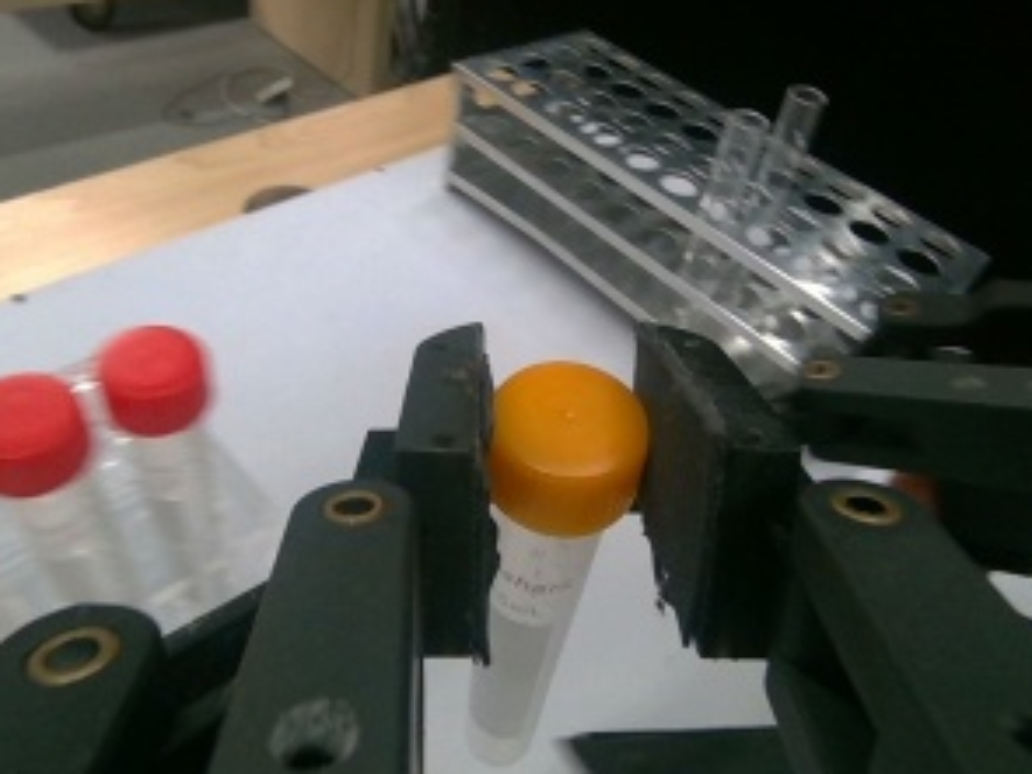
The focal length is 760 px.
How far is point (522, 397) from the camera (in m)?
0.103
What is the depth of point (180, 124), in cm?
172.6
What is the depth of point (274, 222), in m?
0.390
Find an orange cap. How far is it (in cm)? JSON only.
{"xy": [568, 453], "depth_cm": 9.7}
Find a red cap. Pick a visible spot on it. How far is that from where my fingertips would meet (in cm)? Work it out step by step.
Where the fingertips would meet: at (549, 392), depth: about 11.2 cm
Red cap: at (22, 422), depth: about 13.1 cm
Ahead = object depth - fingertip depth = 13.1 - 11.2 = 1.9 cm
Right of the fingertips: about -9.0 cm
Down from the fingertips: about 0.6 cm
Distance = sqrt(ahead^2 + right^2 + down^2) = sqrt(1.9^2 + (-9.0)^2 + 0.6^2) = 9.2 cm
